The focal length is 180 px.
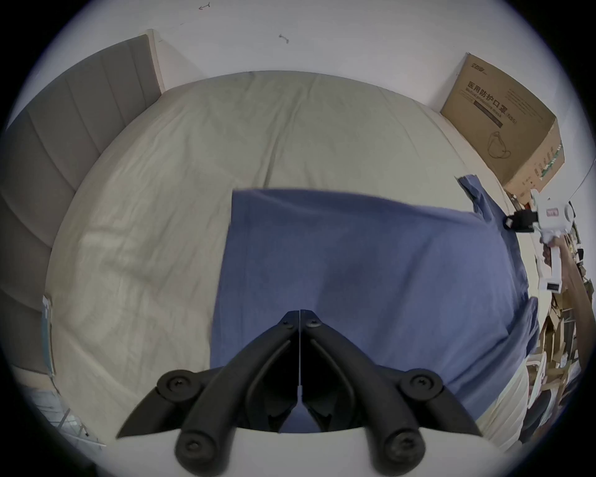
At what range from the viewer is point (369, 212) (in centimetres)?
19.9

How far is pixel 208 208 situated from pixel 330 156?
7.26 inches

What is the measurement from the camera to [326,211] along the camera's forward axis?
19.3 centimetres

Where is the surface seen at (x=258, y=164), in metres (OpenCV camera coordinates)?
(-0.054, -0.101, 0.222)

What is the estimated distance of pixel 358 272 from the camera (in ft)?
0.547

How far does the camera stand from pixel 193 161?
220mm

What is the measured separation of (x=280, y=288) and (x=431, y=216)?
0.767 ft

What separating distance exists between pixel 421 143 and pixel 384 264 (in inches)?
14.44

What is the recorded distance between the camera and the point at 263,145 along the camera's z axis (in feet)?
0.796

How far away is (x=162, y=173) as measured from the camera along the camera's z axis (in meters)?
0.208

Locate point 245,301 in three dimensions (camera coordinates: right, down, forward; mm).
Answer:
(-47, 55, 145)

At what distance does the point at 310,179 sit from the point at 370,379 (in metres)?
0.213

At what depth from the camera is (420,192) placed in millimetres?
234

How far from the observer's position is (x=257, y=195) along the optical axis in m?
0.196

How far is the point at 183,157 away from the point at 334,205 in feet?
0.804

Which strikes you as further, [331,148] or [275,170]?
[331,148]

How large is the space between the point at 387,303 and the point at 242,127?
34.5 centimetres

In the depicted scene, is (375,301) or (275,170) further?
(275,170)

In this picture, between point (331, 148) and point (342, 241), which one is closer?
point (342, 241)

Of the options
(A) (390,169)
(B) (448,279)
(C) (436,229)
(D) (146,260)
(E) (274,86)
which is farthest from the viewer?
(E) (274,86)

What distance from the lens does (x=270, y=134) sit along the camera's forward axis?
0.852ft

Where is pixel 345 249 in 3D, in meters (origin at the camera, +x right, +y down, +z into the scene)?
(0.048, 0.010, 0.176)

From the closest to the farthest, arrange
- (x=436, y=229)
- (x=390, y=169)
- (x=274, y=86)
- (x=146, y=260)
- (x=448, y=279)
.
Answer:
(x=146, y=260) < (x=448, y=279) < (x=436, y=229) < (x=390, y=169) < (x=274, y=86)
